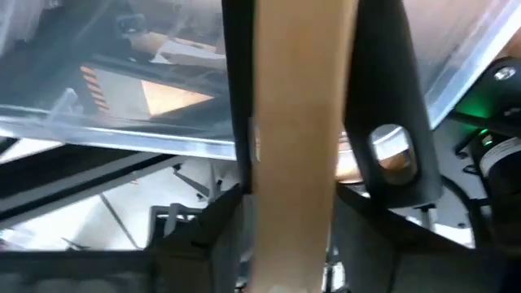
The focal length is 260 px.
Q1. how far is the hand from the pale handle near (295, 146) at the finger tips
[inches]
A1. ~1.4 inches

